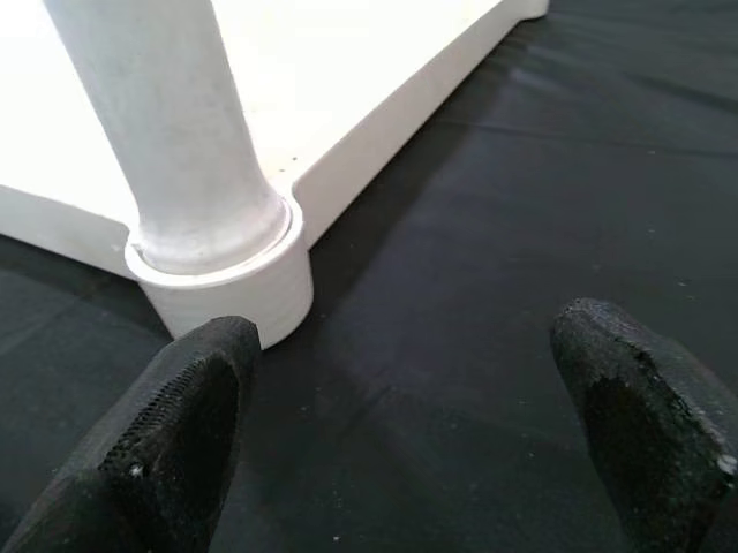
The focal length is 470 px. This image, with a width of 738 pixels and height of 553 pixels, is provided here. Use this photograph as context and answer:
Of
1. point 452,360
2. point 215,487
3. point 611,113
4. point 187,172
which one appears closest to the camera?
point 215,487

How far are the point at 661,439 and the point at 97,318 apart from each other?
0.20 metres

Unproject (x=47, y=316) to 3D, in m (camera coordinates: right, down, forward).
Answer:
(-0.137, 0.021, 0.200)

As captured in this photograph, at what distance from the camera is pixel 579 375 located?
0.09m

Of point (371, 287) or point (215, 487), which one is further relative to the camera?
point (371, 287)

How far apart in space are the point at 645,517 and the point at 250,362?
71 millimetres

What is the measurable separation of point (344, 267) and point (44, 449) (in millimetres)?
130

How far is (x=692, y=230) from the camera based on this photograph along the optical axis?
0.23 meters

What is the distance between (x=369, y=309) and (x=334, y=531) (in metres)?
0.09

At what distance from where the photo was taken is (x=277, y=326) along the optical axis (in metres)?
0.17

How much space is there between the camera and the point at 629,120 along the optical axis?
1.059 ft

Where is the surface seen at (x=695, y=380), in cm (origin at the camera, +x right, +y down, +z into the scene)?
(4.7, 1.6, 6.6)

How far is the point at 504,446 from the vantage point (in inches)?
6.08

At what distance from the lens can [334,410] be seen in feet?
0.55

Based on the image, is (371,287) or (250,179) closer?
(250,179)

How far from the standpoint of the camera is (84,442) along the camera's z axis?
62mm

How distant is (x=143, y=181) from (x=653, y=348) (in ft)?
0.42

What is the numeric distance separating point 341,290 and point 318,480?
81 mm

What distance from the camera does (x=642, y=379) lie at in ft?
0.23

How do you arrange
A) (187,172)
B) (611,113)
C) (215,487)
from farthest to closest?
(611,113) > (187,172) > (215,487)

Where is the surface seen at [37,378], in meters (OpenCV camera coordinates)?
(-0.127, 0.042, 0.180)

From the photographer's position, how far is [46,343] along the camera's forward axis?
190 millimetres

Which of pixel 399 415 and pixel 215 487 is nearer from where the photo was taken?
pixel 215 487
